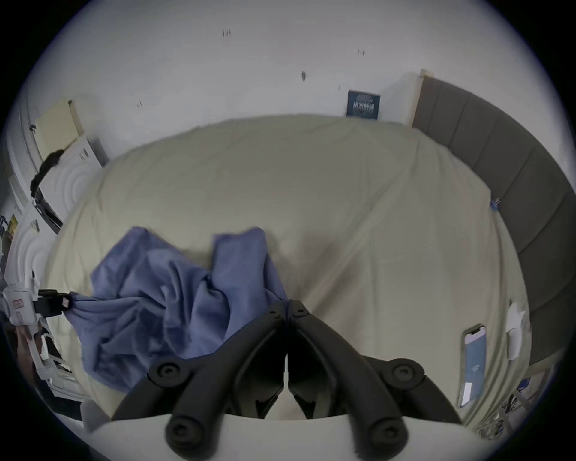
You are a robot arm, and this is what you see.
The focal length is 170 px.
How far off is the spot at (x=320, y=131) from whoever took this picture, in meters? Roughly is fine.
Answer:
0.50
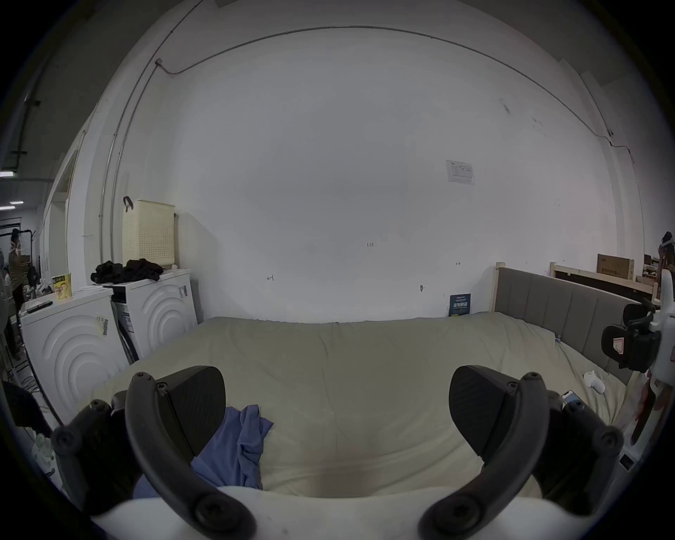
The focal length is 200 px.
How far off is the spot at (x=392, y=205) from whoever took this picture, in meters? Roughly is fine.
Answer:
1.18
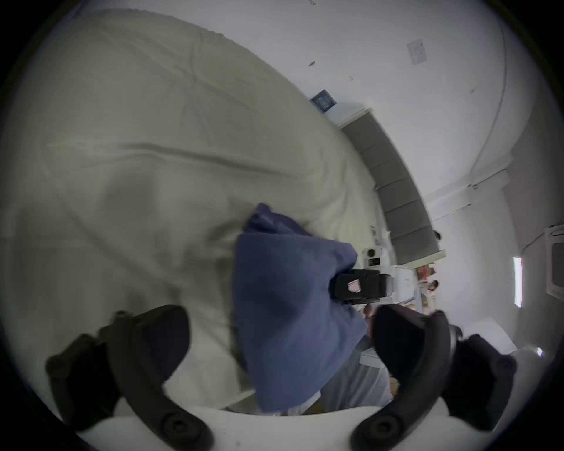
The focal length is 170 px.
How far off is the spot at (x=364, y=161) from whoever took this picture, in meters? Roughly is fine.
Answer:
1.00
